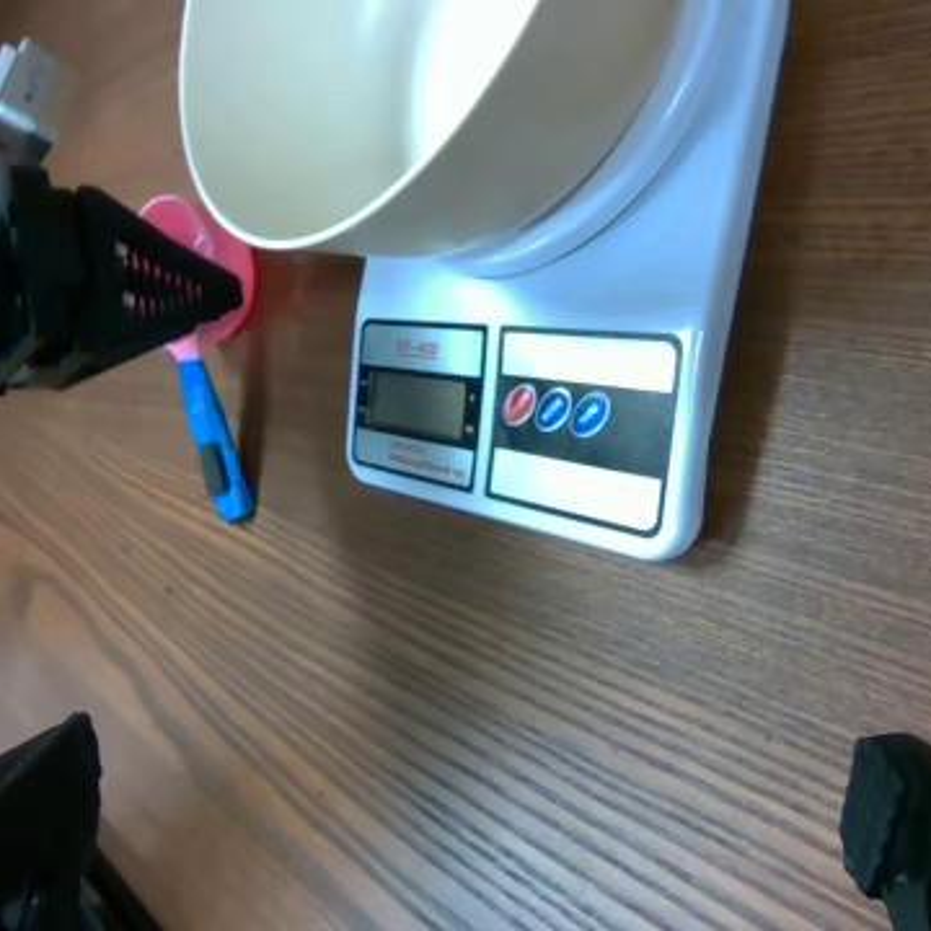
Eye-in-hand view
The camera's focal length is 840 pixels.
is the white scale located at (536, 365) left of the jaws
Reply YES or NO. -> NO
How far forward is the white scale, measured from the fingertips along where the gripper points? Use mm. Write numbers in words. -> One hundred seventy-six millimetres
